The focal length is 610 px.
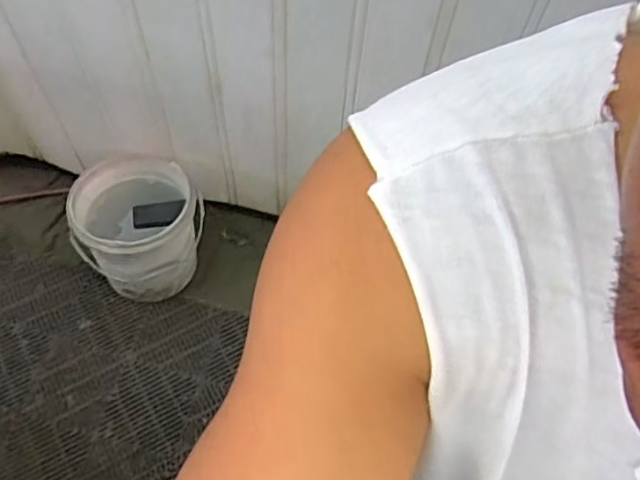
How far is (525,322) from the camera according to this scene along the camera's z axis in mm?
222

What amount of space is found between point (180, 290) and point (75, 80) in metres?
0.599

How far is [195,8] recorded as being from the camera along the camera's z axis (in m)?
1.295

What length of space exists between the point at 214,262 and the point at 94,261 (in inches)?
13.20

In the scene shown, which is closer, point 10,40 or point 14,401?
point 10,40

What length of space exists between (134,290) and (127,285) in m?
0.034

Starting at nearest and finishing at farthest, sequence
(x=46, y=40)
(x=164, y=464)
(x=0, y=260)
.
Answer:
(x=46, y=40) < (x=164, y=464) < (x=0, y=260)

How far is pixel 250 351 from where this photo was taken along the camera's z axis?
0.818ft

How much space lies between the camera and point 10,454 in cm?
148.5

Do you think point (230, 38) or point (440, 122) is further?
point (230, 38)

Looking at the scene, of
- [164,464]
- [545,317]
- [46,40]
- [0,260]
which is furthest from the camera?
[0,260]

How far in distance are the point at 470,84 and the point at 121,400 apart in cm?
152.1

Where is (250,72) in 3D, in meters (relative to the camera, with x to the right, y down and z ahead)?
(-0.177, -0.429, 1.557)

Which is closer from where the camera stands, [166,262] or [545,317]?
[545,317]

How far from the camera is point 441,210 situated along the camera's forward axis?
0.220 metres

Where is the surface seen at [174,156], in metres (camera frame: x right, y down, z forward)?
(-0.361, -0.206, 1.509)

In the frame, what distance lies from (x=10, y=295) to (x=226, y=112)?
793mm

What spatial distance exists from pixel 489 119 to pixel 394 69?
1.053 m

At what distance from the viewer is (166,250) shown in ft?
4.925

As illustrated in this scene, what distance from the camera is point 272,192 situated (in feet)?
5.723

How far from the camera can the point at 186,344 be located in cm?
162.6

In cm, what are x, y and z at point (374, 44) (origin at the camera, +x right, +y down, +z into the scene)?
(10.3, -37.2, 115.7)

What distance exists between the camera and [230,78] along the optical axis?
1.501 m
